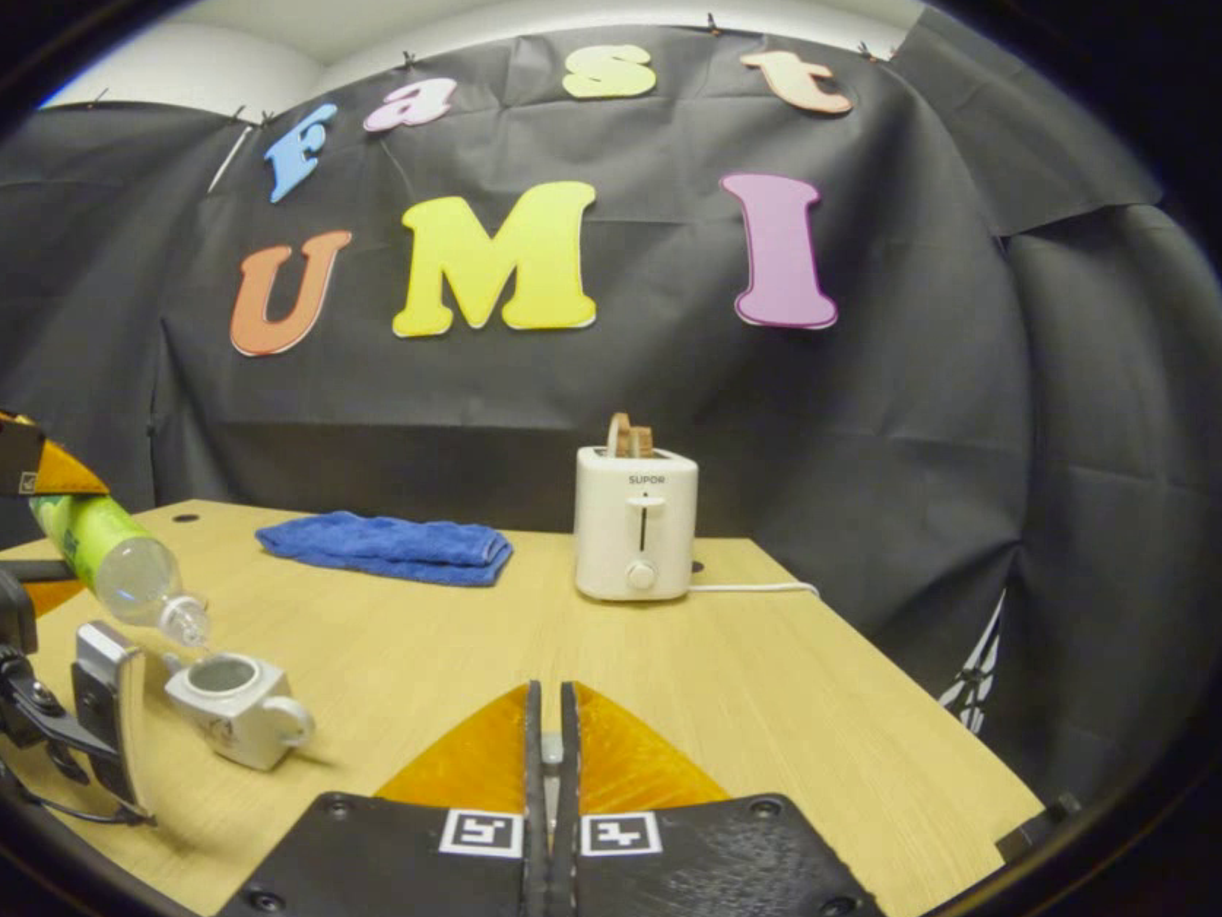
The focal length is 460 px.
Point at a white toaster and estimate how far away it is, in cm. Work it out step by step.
Pixel: (635, 491)
Edge pixels: (575, 522), (694, 526)
Apparent size = √((694 − 575)² + (526 − 522)²) = 119 px
Real size ≈ 12.1 cm
Distance from the camera = focal length × real size / apparent size = 460 × 12.1 / 119 = 46.8 cm
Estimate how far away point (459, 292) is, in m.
0.690
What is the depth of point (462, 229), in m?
0.676
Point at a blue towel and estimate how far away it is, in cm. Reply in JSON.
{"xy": [447, 554], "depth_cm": 53.9}
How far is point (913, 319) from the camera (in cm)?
50.4
